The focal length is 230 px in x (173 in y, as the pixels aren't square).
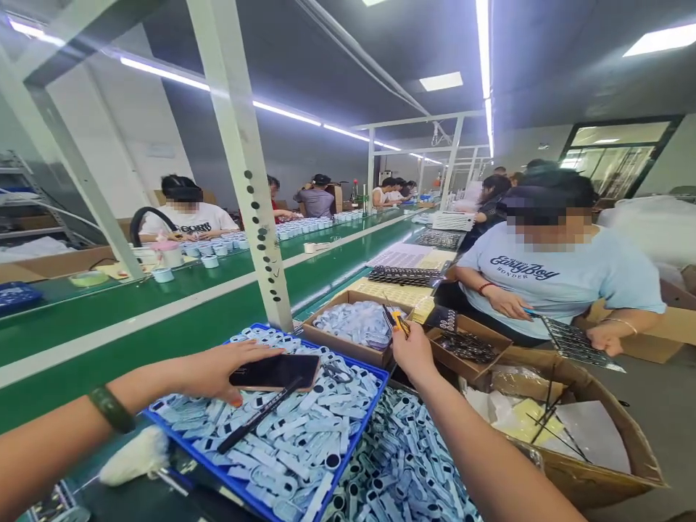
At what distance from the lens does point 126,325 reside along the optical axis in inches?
24.41

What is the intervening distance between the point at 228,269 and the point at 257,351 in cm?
88.0

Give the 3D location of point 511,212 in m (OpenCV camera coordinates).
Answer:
(0.500, -0.197, 0.692)

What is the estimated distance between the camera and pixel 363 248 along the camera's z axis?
2859 mm

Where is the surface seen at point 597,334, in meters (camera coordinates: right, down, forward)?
(0.600, 0.234, 0.538)

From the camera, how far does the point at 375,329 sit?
47.7 cm

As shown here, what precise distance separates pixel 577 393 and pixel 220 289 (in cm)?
112.7

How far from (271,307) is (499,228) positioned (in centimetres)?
76.5

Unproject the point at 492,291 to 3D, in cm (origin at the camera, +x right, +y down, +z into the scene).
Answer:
(47.5, 13.1, 74.3)

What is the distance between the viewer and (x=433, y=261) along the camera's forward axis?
1045 millimetres

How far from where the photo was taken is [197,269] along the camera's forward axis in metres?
1.403

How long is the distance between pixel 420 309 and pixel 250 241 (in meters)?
0.462

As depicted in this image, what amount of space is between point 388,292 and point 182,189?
53.76 inches

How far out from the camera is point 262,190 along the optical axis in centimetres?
37.0

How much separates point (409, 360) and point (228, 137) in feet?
1.685

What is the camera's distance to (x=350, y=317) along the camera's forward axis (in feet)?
1.703

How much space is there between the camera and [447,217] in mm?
1692

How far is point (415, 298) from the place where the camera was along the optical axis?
64.8 centimetres
